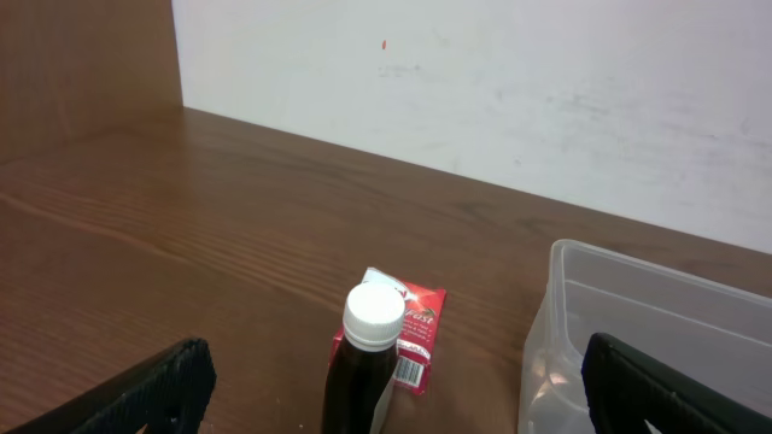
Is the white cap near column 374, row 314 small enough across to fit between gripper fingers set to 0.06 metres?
Yep.
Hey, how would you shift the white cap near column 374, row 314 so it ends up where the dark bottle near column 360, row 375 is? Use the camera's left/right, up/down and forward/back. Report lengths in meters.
Left: 0.008 metres, down: 0.033 metres, forward: 0.008 metres.
